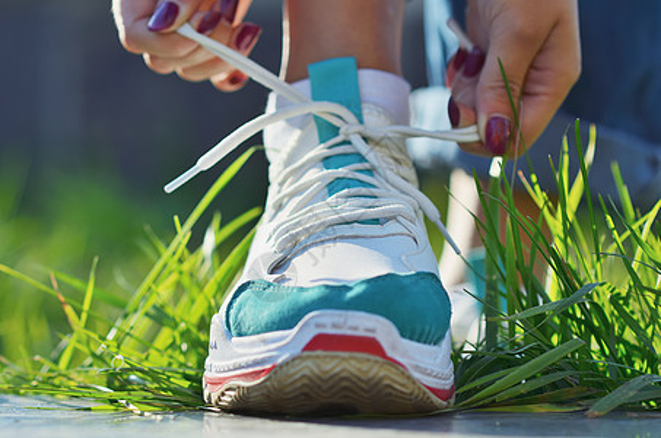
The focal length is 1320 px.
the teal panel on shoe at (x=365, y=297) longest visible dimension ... 9.4 cm
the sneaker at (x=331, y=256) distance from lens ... 59.7 cm
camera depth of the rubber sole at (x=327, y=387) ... 53.2 cm
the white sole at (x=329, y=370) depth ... 52.7 cm
